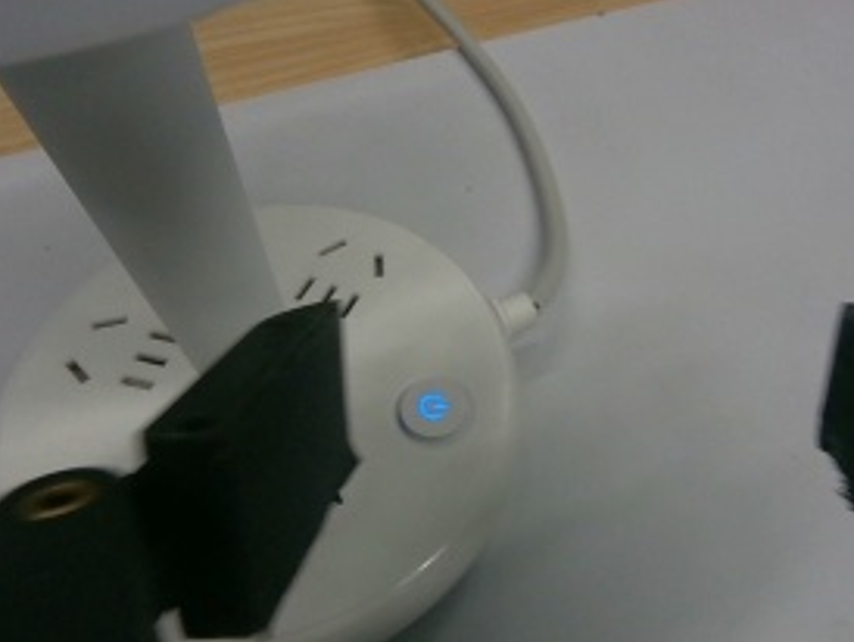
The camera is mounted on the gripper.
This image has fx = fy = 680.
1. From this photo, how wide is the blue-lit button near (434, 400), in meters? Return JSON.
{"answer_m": 0.016}
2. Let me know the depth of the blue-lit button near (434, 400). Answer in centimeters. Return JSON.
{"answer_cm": 15.8}
